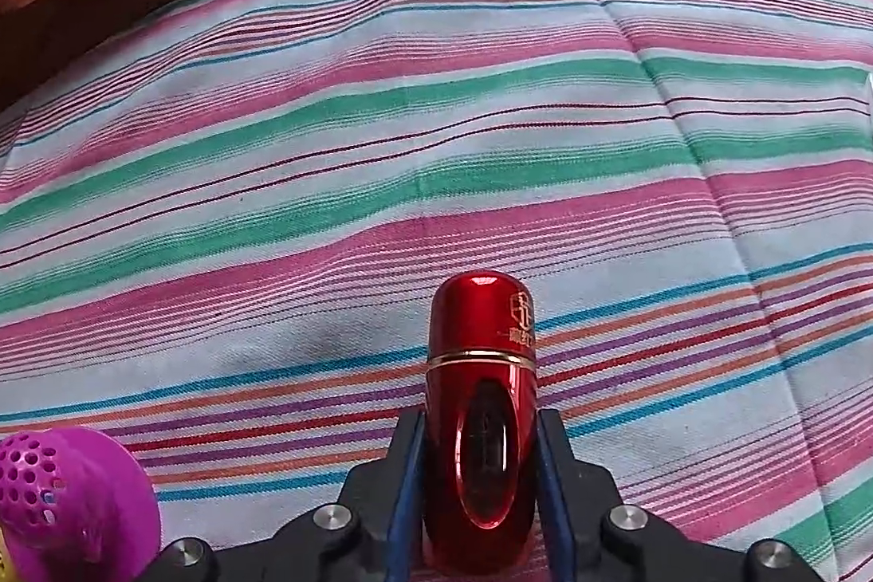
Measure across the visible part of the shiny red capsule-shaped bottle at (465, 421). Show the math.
Real size ≈ 2.4 cm
Endpoints: (425, 421), (533, 422)
Size in pixels = √((533 - 425)² + (422 - 421)²) = 108 px
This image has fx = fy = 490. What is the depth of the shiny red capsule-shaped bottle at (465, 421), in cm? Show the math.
Depth = focal length · real size / size in pixels = 490 · 2.4 / 108 = 10.9 cm
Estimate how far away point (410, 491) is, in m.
0.091
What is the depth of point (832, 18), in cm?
21.9
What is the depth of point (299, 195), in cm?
15.3
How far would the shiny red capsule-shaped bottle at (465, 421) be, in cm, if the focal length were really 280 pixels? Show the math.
Depth = focal length · real size / size in pixels = 280 · 2.4 / 108 = 6.2 cm
